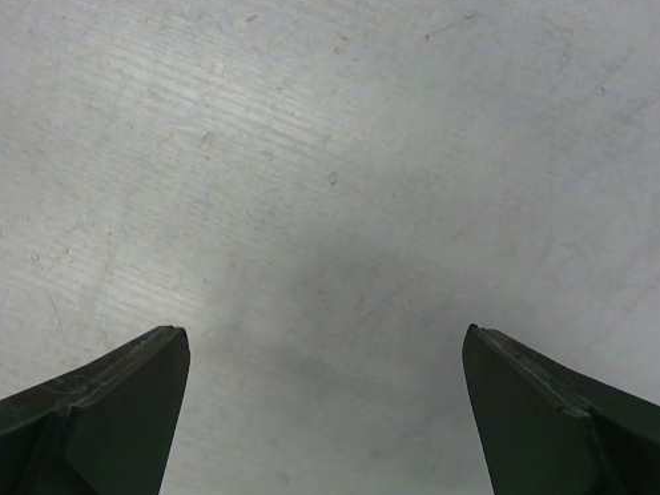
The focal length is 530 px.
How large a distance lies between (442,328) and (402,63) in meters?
0.110

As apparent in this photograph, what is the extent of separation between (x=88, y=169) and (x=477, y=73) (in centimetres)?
16.2

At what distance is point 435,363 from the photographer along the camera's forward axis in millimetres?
224

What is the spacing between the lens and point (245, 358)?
221 mm

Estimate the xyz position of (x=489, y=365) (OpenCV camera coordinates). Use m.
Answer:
(0.039, 0.029, 0.128)

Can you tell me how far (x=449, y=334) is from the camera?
0.731ft

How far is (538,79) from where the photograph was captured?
0.707ft

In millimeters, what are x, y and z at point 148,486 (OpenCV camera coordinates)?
(-41, 54, 116)

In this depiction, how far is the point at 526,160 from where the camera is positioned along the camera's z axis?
218 millimetres

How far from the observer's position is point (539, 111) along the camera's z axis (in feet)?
0.710

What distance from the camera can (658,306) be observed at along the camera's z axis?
225mm

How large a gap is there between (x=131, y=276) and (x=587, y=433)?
7.24 inches

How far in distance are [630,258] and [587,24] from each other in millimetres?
98

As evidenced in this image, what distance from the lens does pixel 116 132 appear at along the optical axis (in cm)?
21.1

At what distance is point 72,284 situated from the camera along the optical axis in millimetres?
215

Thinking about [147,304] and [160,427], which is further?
[147,304]

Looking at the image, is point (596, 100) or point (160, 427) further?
point (596, 100)

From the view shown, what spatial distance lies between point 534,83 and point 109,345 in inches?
8.14

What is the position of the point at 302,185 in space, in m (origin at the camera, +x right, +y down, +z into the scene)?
(-0.011, -0.025, 0.216)

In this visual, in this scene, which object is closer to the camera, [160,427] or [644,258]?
[160,427]

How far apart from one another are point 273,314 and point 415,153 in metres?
0.089
